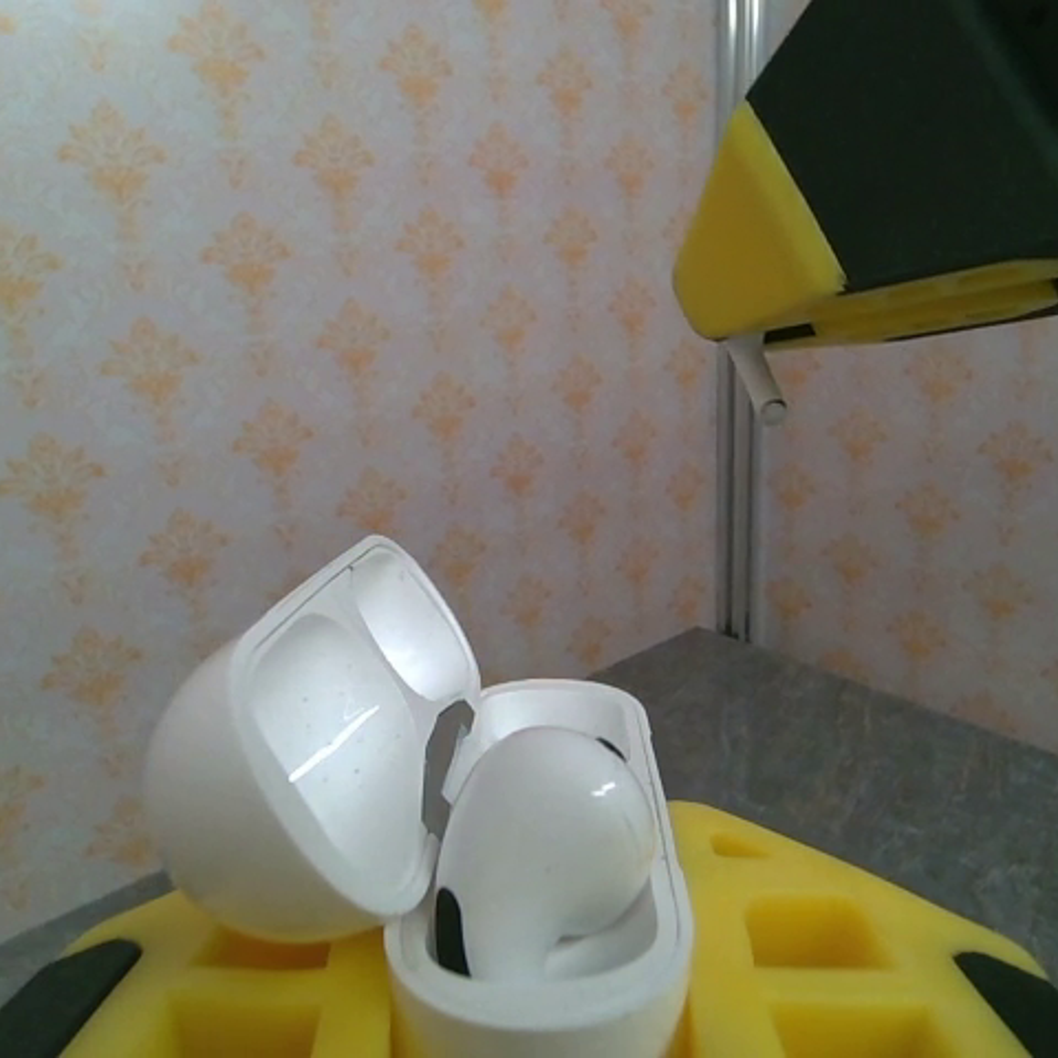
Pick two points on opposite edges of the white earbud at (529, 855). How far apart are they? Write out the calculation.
Physical size ≈ 1.4 cm
Endpoints: (446, 829), (639, 889)
Size in pixels = sqrt((639 - 446)^2 + (889 - 829)^2) = 202 px
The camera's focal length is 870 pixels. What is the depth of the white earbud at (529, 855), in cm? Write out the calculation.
Depth = focal length * physical size / size in pixels = 870 * 1.4 / 202 = 6.0 cm
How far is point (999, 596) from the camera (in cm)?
74.5
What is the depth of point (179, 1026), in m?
0.058
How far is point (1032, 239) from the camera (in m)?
0.120
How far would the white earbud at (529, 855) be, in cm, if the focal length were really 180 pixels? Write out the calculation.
Depth = focal length * physical size / size in pixels = 180 * 1.4 / 202 = 1.2 cm
